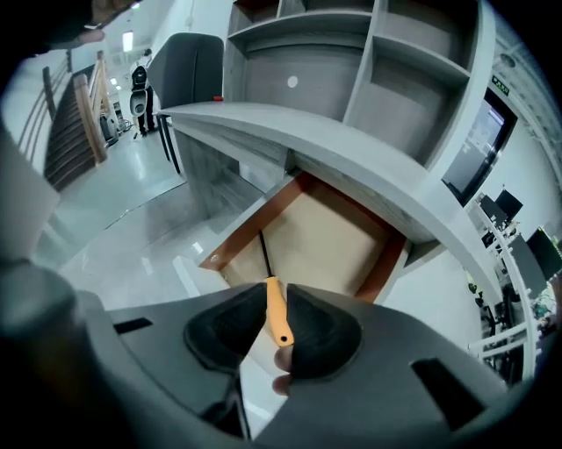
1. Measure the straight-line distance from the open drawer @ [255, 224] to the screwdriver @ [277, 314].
Best guess: 12.7 cm.
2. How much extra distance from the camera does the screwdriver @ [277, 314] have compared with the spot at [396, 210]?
About 3.1 cm.
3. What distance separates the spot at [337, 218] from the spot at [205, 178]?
That's roughly 75.9 cm.
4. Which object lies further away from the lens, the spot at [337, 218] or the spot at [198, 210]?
The spot at [198, 210] is farther.
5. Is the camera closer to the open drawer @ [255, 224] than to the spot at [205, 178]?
yes
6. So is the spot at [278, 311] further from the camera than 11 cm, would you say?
yes
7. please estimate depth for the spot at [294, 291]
Close to 9.1 cm.
